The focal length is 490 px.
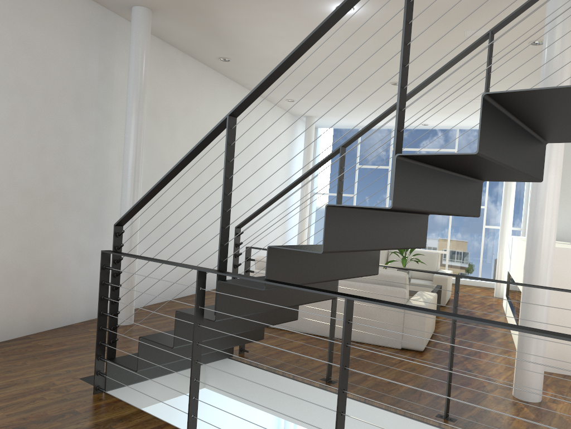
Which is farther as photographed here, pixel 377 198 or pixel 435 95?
pixel 377 198

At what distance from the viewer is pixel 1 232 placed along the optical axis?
3.11 m

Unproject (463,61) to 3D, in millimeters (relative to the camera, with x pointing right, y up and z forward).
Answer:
(1603, 1489, 4448)

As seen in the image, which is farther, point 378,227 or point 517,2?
point 517,2

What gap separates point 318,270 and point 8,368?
1.84m

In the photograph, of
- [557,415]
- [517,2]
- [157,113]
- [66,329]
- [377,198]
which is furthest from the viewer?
[377,198]

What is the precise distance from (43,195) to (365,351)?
249 centimetres

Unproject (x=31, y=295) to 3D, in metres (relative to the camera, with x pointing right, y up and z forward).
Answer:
(-1.72, -0.46, 3.35)

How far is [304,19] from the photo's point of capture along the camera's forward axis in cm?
373

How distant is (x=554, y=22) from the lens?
2689mm

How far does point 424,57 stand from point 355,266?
111 inches

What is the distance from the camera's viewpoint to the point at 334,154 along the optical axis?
2719mm

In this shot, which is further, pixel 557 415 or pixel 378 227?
pixel 557 415

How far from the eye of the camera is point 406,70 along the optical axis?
155 cm

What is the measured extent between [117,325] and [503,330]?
3.54 metres

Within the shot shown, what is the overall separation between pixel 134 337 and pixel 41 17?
223 cm

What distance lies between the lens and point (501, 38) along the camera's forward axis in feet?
12.6

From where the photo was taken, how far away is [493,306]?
5.80 m

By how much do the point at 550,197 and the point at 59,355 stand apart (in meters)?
2.96

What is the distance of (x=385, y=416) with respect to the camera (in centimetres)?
254

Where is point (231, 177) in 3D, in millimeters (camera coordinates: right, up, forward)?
(-221, 201, 2013)

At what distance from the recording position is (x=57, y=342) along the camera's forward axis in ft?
10.6

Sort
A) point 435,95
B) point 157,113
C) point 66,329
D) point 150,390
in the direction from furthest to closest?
point 435,95, point 157,113, point 66,329, point 150,390
